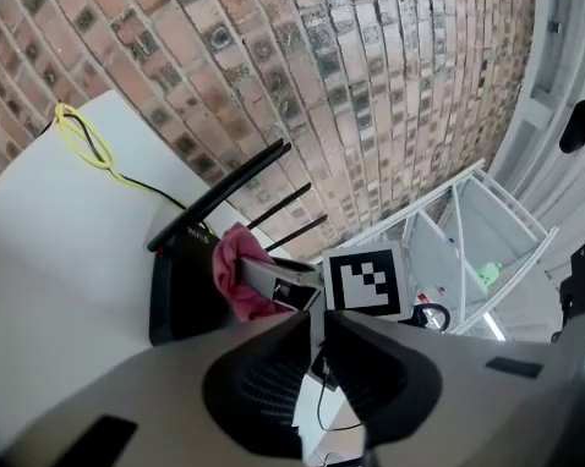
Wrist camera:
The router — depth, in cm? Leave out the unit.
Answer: 19.5
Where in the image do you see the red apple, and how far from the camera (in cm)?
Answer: not in the image
